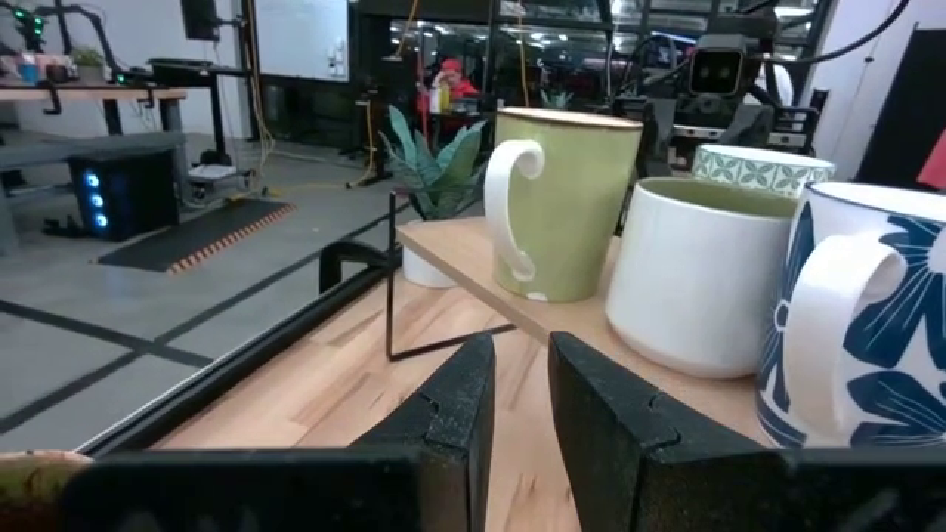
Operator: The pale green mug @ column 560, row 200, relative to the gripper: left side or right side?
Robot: For the pale green mug @ column 560, row 200, it's right.
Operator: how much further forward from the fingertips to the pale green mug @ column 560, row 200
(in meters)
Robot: About 0.198 m, forward only.
